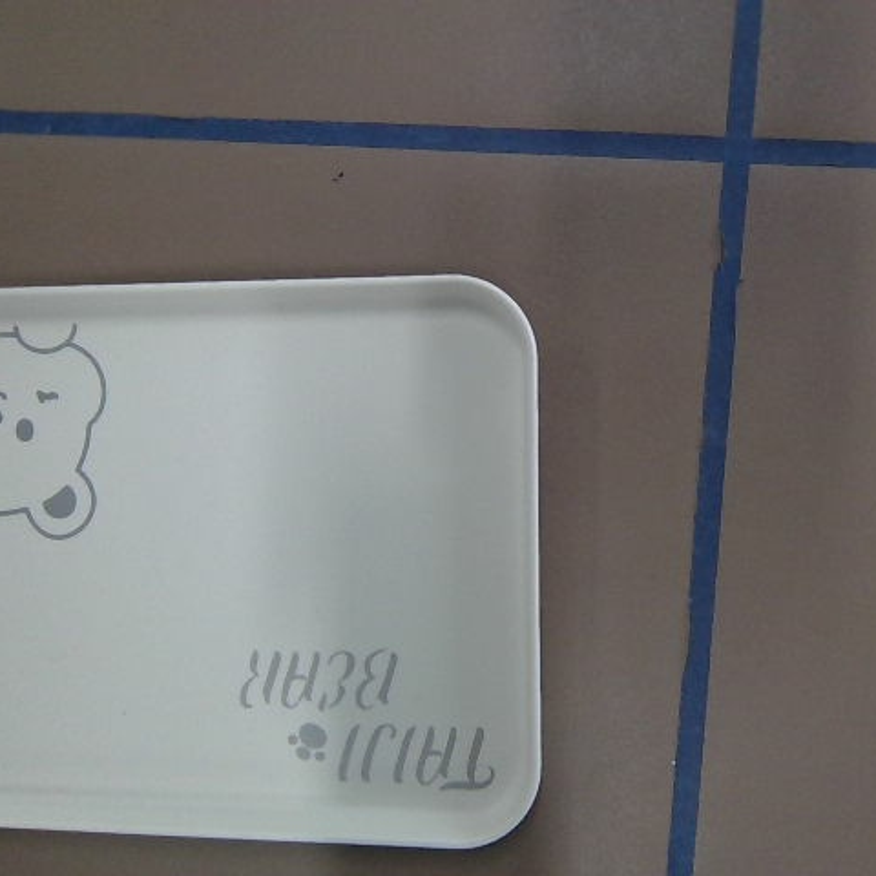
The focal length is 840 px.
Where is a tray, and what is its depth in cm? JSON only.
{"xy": [238, 510], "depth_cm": 34.7}
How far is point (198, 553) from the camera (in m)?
0.35
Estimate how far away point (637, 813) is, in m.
0.33
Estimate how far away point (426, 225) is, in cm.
34.2
